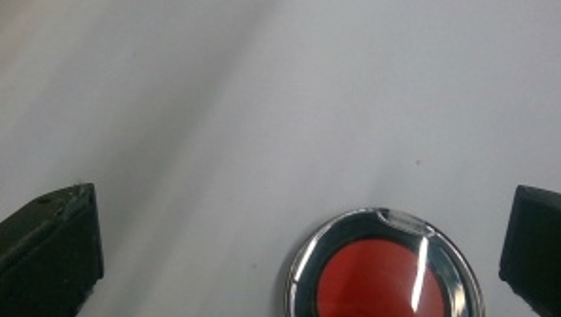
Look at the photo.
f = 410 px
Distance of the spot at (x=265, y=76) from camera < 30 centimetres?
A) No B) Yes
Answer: B)
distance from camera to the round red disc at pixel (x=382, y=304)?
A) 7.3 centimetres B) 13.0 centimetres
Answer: B)
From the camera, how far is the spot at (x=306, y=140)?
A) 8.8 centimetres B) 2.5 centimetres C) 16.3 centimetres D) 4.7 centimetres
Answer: C)
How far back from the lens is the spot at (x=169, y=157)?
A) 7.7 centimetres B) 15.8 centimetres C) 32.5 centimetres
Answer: B)
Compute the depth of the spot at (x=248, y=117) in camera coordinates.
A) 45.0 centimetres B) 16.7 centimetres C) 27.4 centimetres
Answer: B)
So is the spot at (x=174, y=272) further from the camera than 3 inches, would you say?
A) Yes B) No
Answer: A)
